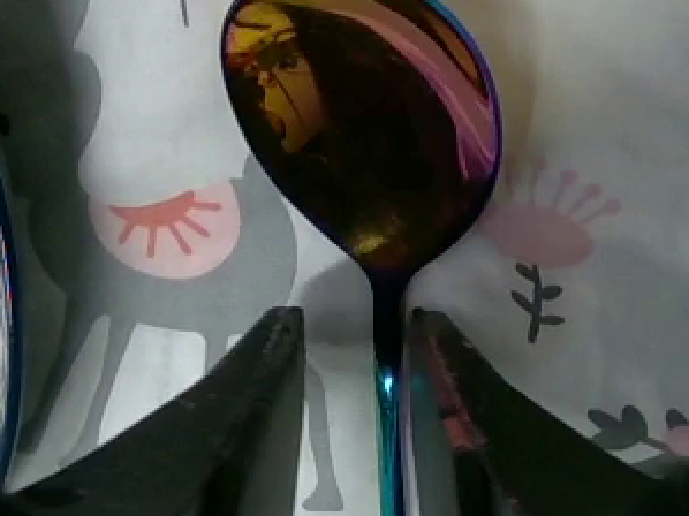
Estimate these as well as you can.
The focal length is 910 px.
the spot at pixel (210, 134) range from camera (millimetres): 145
depth reading for the spot at pixel (226, 132) (millimetres): 144
estimated depth of the spot at pixel (607, 459) (millimetres): 86
the spot at pixel (667, 461) distance to camera (millimetres): 143
real distance the spot at pixel (607, 459) to the spot at pixel (210, 134) (millimetres): 85
viewer distance to the spot at pixel (489, 245) (millimetres): 137
the spot at pixel (86, 201) depth estimate (millimetres): 158
